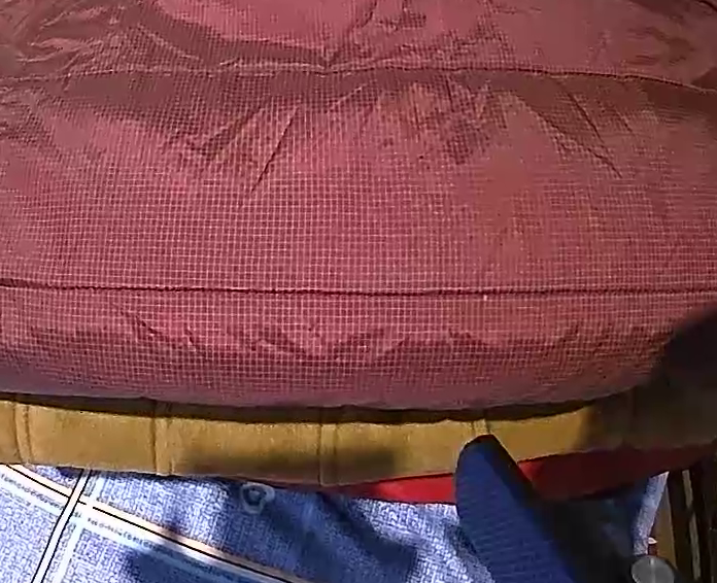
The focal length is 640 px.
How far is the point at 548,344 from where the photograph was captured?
191 millimetres

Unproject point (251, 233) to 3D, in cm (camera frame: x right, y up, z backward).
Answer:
(-3.2, 1.8, -18.9)

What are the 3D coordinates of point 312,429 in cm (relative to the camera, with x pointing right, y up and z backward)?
(-1.7, -5.5, -25.2)

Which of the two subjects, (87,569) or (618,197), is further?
(87,569)

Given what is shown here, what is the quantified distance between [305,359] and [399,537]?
0.905 feet

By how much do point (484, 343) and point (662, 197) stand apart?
8.1cm

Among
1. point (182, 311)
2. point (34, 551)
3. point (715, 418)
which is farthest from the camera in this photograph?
point (34, 551)

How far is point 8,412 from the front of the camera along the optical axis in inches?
9.81

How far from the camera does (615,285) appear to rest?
0.191m

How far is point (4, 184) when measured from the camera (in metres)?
0.196

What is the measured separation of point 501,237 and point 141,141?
0.397ft

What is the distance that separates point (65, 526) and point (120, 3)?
1.168ft

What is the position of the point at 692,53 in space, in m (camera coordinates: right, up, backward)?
(0.152, 0.098, -0.237)

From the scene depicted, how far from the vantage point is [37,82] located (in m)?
0.215

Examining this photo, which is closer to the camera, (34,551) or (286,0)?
(286,0)

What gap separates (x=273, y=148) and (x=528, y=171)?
0.270ft

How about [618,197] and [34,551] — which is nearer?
[618,197]

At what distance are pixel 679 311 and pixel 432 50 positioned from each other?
12.4 centimetres

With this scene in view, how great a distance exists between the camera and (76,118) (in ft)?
0.673

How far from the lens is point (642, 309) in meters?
0.192

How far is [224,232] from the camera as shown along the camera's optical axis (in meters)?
0.189

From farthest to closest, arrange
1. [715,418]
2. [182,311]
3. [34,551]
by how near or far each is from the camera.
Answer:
1. [34,551]
2. [715,418]
3. [182,311]

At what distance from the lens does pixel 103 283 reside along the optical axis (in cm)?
18.7
